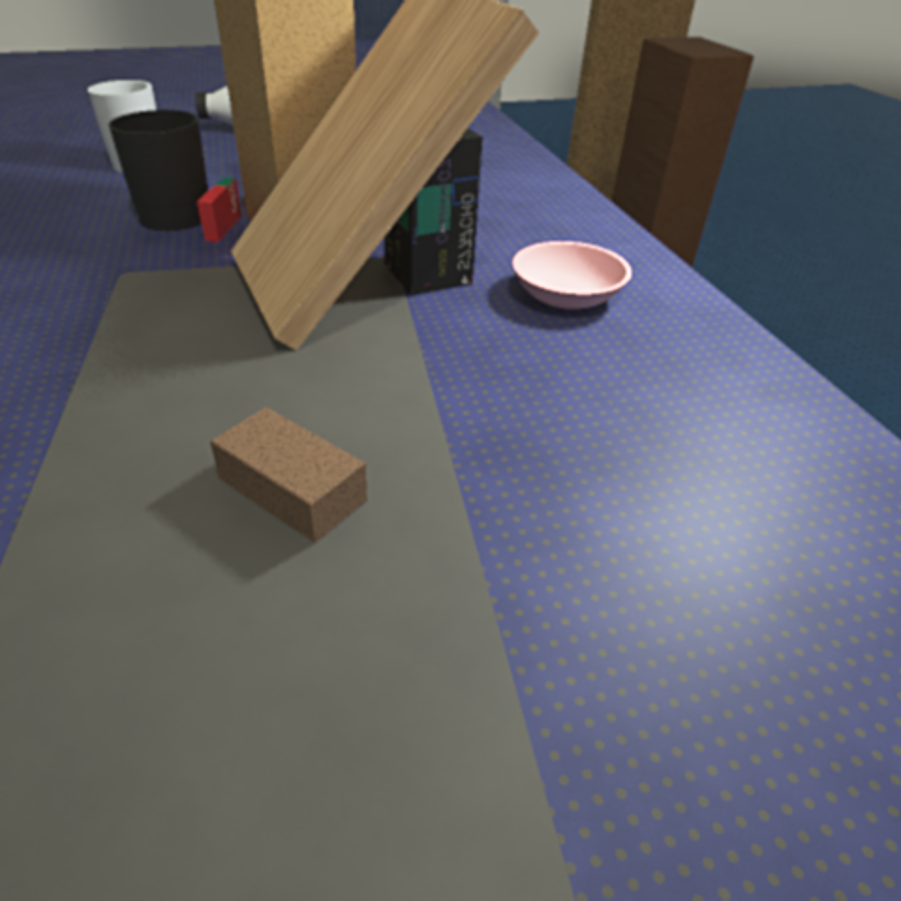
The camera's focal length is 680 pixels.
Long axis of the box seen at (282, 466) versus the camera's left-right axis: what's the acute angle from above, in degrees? 36°
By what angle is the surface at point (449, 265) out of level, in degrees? 90°
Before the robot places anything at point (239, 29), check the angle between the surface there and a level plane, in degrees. 90°
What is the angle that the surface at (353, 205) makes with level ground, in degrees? 47°
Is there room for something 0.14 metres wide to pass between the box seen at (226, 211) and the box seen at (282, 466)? Yes
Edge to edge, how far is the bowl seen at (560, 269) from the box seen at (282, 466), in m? 0.22 metres
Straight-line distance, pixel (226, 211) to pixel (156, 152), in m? 0.07 metres
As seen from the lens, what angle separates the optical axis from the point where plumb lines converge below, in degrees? 49°
